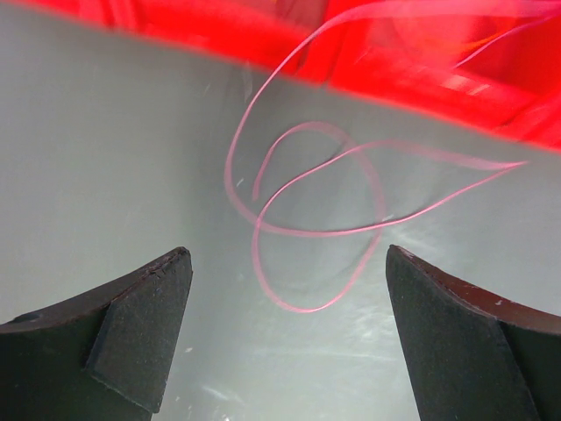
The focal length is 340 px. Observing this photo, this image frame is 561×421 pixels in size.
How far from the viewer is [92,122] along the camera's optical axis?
0.738 feet

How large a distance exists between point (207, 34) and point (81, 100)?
103mm

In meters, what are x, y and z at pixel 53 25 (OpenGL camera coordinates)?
(-0.146, 0.117, -0.214)

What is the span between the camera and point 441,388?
0.308ft

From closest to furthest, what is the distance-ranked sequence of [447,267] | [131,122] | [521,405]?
1. [521,405]
2. [131,122]
3. [447,267]

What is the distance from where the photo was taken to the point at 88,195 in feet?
0.767

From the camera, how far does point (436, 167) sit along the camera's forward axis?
23.2 cm

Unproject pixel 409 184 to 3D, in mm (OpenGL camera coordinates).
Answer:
(86, 18, -234)

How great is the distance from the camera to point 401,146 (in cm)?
22.9

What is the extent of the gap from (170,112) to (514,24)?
22.4 cm

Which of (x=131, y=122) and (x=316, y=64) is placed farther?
(x=131, y=122)

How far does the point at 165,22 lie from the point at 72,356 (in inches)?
6.73

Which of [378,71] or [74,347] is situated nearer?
[74,347]

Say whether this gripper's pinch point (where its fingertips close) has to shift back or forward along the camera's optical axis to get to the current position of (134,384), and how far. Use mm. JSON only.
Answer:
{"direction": "back", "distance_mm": 54}

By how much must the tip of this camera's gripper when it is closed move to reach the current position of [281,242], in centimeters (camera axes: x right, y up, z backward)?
(-0.3, -0.3, -9.2)

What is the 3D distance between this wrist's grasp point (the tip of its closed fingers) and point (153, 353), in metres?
0.065

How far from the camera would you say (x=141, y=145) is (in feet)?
0.748

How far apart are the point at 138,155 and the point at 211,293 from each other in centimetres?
10.9

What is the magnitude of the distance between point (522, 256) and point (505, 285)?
0.080 feet

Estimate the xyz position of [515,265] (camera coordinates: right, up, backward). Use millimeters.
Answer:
(168, -39, -246)

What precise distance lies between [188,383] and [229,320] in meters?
0.063

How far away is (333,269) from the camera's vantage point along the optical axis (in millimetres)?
245

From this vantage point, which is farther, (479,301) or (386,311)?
(386,311)

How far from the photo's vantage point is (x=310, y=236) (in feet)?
0.790

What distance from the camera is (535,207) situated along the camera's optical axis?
23.8 cm

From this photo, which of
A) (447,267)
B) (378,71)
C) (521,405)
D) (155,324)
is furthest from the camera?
(447,267)

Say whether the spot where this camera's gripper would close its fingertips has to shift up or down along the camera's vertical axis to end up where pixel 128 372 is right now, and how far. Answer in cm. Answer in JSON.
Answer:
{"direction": "down", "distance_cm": 2.4}
